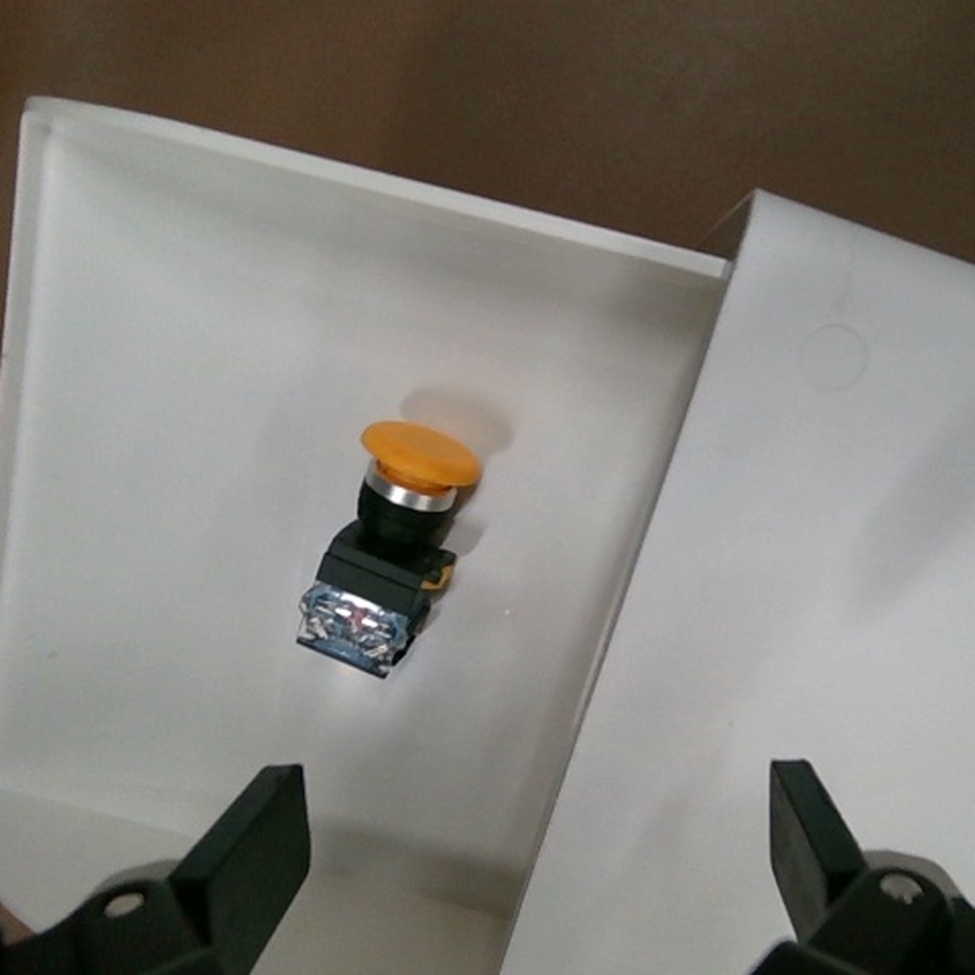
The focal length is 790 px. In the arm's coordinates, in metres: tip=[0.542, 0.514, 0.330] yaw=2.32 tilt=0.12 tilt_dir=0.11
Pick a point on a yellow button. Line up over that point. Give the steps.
Yellow button: pixel (419, 458)
Going straight down, the gripper lands at: (579, 589)
Error right in the picture ≈ -0.047 m
Error up in the picture ≈ 0.052 m
Picture right, in the arm's axes = (cos(yaw), sin(yaw)) = (cos(2.32), sin(2.32)) = (-0.681, 0.732)
Picture up, in the arm's axes = (-sin(yaw), cos(yaw)) = (-0.732, -0.681)
Move = error right × picture right + error up × picture up = -0.047 × (-0.681, 0.732) + 0.052 × (-0.732, -0.681) = (-0.006, -0.070) m
Goal = tip + move = (0.542, 0.514) + (-0.006, -0.070) = (0.536, 0.444) m
Length of the move = √((-0.006)² + (-0.070)²) = 0.070 m
Lined up before moving (within 0.02 m)? 0.070 ≥ 0.02, so no
